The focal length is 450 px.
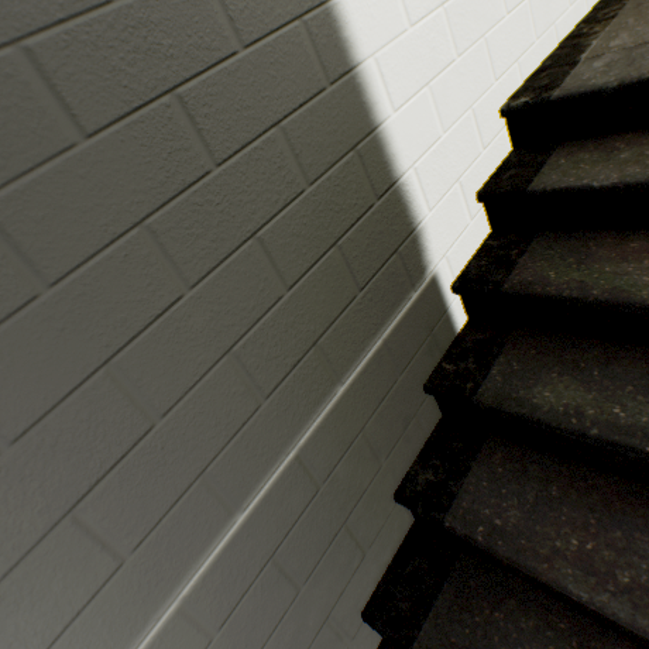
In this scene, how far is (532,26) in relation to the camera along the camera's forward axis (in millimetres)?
1769

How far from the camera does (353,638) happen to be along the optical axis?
4.76 ft

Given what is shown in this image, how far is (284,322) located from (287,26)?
680 mm

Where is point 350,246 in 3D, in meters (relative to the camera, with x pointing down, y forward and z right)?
(-0.21, 1.20, 0.06)

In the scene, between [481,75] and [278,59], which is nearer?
[278,59]

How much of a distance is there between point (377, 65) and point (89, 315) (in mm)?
980

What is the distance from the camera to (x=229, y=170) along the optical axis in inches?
35.7

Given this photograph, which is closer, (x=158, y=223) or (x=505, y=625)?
(x=158, y=223)

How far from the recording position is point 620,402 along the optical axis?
4.08ft

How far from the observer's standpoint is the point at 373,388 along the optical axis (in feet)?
4.45

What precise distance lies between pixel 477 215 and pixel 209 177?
1.10 meters

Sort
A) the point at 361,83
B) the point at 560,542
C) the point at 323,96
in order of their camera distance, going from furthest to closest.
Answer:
1. the point at 560,542
2. the point at 361,83
3. the point at 323,96

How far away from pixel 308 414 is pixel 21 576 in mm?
658

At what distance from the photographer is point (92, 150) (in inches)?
28.0

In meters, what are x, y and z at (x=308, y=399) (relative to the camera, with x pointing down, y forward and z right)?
(0.19, 1.17, -0.05)

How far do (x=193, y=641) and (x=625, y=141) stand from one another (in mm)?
1814

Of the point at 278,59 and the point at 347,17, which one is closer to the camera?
the point at 278,59

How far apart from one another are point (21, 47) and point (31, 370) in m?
0.51

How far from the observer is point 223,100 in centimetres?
87

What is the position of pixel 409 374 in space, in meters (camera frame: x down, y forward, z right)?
(0.15, 1.48, 0.26)

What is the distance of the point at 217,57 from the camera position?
0.85 metres

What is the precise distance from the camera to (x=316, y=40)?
1019mm

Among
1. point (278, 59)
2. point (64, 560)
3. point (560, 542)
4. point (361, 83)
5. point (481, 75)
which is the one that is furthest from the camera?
point (481, 75)
